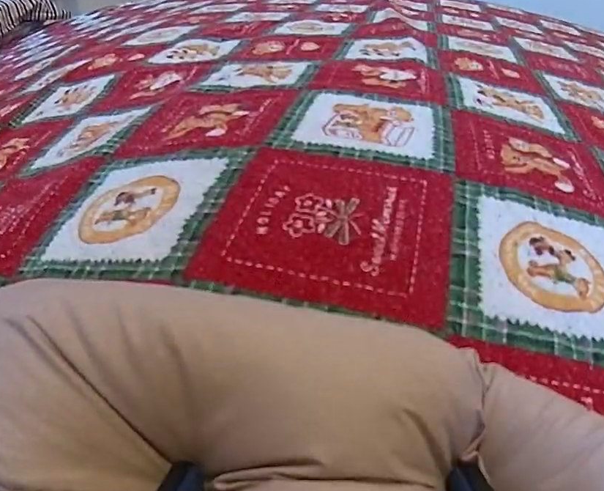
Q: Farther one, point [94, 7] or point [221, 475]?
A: Point [94, 7]
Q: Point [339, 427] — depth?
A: 9.1 centimetres
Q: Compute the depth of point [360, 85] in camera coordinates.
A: 30.8 centimetres
